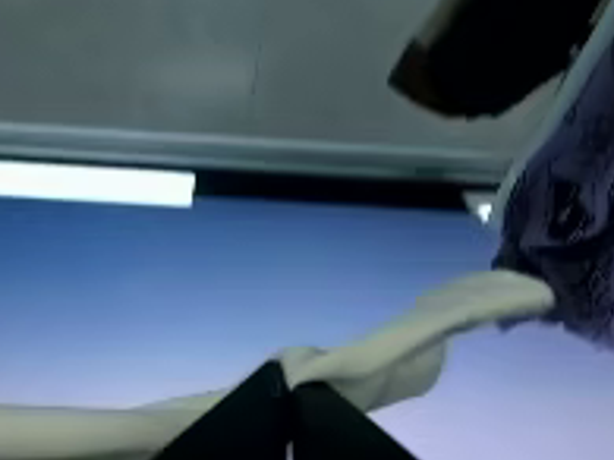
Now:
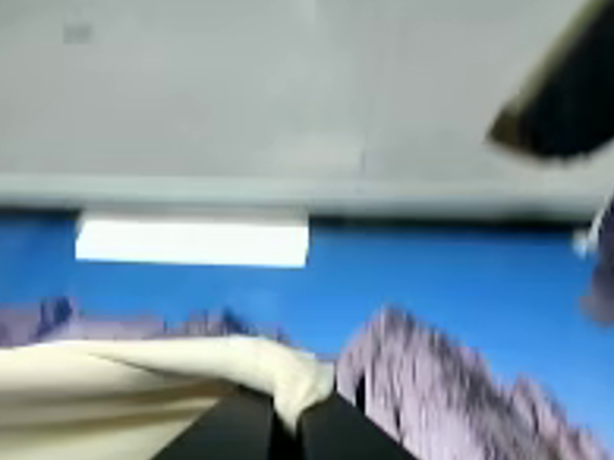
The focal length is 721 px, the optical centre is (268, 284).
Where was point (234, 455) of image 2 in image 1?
on the gripper
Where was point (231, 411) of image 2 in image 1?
on the gripper
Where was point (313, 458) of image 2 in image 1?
on the gripper
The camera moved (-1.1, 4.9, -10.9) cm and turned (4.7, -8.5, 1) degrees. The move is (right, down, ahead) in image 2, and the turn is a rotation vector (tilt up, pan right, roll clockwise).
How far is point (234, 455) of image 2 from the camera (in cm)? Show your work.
In image 1: it moves with the camera, so can't triangulate
Depth by eye ≈ 11.6 cm
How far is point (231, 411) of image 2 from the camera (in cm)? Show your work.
In image 1: it moves with the camera, so can't triangulate
Depth by eye ≈ 13.2 cm
